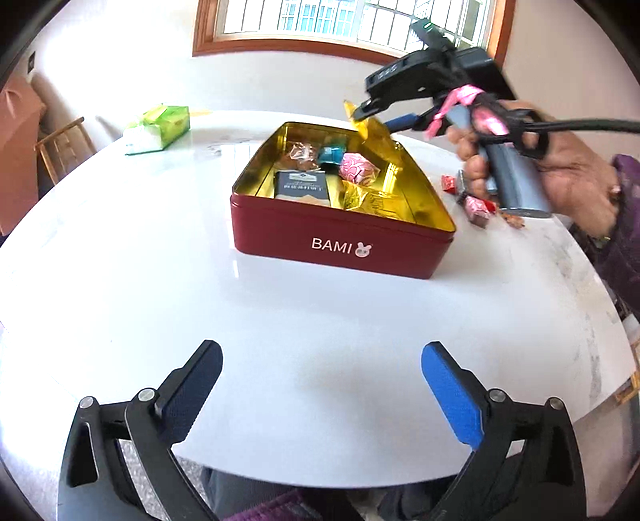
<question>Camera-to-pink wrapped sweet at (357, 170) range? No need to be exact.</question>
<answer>271 millimetres</answer>
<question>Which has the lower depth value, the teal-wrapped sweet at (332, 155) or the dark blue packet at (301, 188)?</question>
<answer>the dark blue packet</answer>
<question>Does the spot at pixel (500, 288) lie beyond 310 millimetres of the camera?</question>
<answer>no</answer>
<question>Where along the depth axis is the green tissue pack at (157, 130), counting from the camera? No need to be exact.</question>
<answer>299 millimetres</answer>
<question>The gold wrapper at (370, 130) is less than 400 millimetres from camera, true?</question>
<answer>yes</answer>
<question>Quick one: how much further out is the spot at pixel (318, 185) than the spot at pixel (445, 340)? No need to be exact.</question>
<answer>80 millimetres</answer>
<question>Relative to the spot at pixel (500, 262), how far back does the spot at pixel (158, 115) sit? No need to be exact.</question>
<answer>60 millimetres</answer>
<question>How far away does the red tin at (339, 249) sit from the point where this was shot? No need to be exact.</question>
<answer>180 millimetres</answer>
